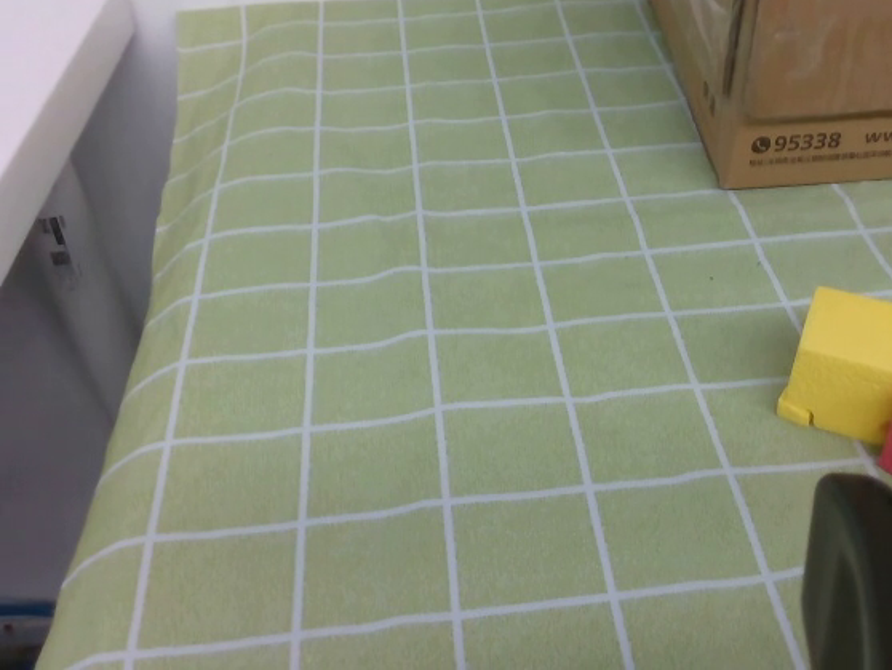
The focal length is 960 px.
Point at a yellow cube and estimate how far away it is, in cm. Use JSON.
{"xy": [851, 370], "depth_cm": 33.9}
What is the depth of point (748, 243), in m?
0.44
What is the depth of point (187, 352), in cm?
39.9
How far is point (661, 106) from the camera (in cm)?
53.6
